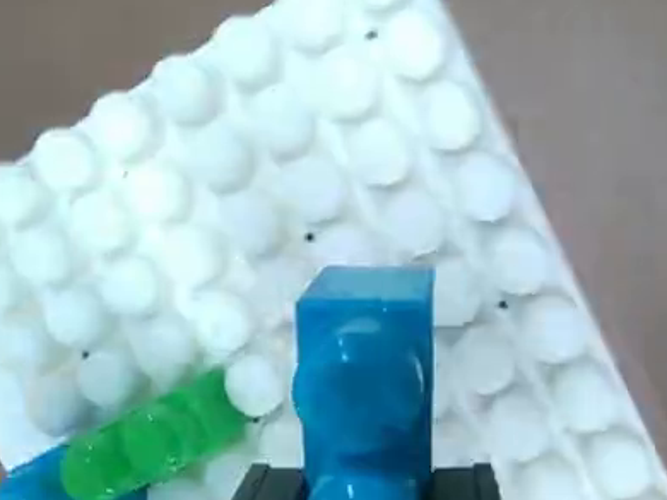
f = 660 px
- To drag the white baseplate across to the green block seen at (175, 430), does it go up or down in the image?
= down
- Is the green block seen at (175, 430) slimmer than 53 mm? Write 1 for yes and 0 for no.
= 1
